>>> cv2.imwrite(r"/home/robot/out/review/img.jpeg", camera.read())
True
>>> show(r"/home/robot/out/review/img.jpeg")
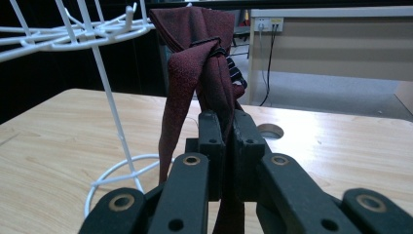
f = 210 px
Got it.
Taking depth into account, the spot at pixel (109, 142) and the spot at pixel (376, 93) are two hundred twelve centimetres apart.
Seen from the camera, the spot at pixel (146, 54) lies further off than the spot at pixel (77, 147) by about one hundred three centimetres.
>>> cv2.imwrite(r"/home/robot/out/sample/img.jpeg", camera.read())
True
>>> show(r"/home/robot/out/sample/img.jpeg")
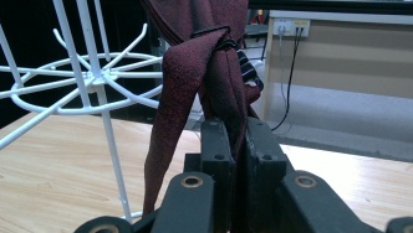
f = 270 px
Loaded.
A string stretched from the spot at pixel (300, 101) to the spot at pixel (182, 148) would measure one hundred seventy-four centimetres.
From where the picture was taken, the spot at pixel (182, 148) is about forty-four centimetres away.
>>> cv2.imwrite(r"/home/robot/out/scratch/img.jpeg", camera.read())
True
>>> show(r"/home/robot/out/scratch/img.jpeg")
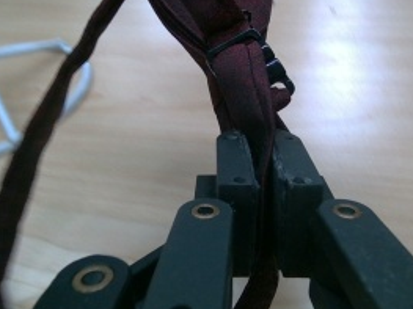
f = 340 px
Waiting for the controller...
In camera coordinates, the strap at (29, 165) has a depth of twenty centimetres.
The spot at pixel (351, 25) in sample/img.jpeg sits one hundred twenty-seven centimetres from the camera.
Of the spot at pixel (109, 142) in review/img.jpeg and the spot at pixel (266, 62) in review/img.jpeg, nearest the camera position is the spot at pixel (109, 142) in review/img.jpeg.
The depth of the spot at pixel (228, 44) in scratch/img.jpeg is ten centimetres.
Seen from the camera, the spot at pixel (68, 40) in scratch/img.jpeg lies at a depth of thirty-one centimetres.
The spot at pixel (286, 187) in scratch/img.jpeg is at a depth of eight centimetres.
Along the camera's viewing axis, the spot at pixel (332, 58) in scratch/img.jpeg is twenty-five centimetres out.
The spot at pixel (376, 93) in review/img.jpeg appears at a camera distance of one hundred seventy-five centimetres.
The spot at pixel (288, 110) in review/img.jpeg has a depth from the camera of forty-three centimetres.
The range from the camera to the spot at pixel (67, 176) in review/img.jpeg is thirty-one centimetres.
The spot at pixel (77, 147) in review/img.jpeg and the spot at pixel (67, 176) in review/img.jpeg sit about seven centimetres from each other.
